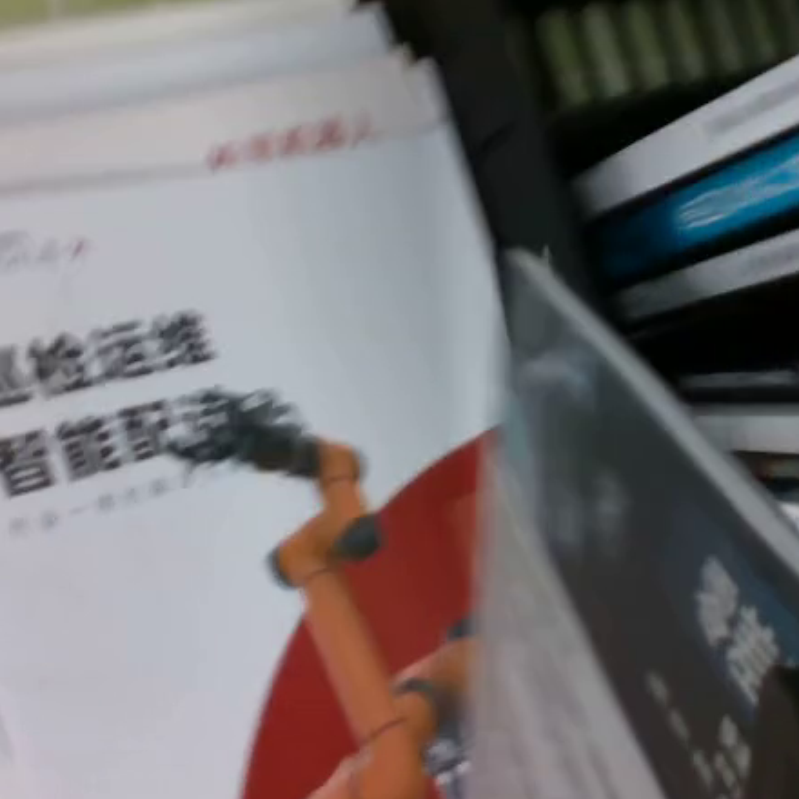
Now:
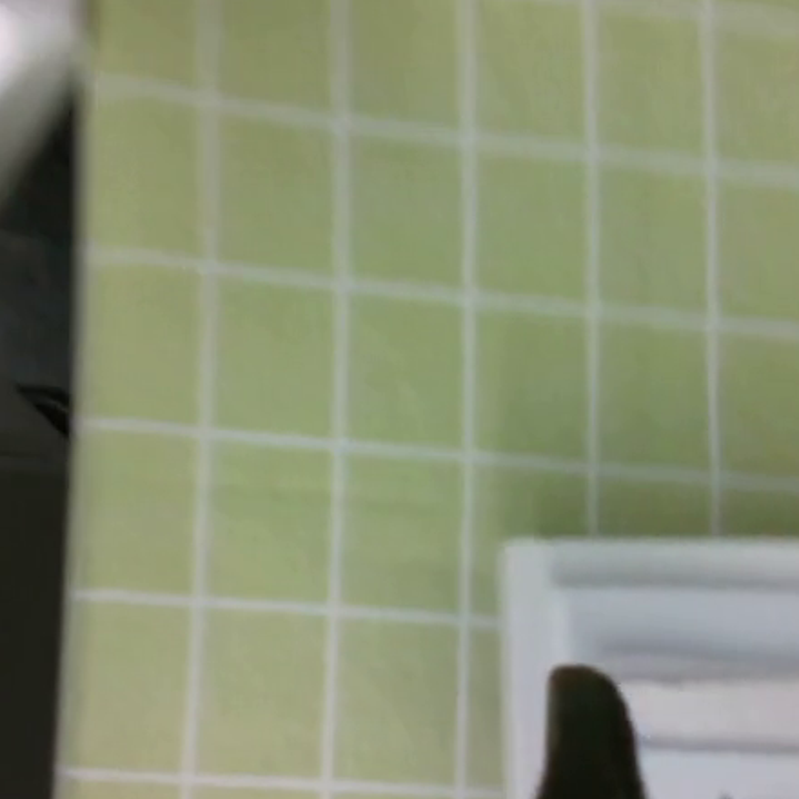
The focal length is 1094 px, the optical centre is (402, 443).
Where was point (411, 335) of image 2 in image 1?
out of view
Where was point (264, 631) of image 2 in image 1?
out of view
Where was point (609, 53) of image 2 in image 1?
out of view
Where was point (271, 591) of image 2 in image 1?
out of view
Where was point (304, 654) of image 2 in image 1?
out of view
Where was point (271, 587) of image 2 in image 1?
out of view
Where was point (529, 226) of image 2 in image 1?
out of view
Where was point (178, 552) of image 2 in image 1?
out of view
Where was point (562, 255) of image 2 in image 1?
out of view
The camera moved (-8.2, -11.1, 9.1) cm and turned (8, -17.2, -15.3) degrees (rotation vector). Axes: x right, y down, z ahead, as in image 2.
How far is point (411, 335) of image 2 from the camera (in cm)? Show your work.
Same point in image 1: out of view, so can't triangulate
Depth by eye ≈ 34.1 cm
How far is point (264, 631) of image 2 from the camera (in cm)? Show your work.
Same point in image 1: out of view, so can't triangulate
Depth by eye ≈ 32.1 cm
